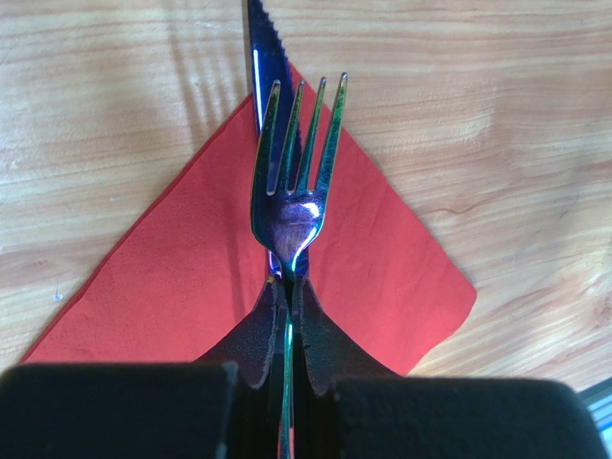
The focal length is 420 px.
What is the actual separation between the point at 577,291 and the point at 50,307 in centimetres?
34.9

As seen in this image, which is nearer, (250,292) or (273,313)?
(273,313)

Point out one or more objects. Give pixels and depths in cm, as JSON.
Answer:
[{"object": "fork", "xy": [292, 196], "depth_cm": 12.6}, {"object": "red napkin", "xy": [176, 287], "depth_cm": 16.7}]

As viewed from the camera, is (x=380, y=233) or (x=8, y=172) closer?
(x=8, y=172)

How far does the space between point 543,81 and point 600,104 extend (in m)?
0.053

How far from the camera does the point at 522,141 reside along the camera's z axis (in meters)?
0.217

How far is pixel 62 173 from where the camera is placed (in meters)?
0.132

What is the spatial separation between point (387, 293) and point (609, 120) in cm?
16.3

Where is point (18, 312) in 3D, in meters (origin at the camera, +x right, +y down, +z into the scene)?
(-0.105, 0.030, 0.146)

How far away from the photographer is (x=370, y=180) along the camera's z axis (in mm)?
183

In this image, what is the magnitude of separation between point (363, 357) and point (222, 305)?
0.114 m

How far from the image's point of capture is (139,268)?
0.157m

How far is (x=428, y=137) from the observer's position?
190mm

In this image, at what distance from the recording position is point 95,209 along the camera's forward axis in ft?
0.465

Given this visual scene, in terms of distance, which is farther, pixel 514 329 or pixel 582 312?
pixel 582 312

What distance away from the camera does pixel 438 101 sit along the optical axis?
0.601 feet

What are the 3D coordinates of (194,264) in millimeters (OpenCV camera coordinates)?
(-45, 14, 166)

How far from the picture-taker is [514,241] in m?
0.255
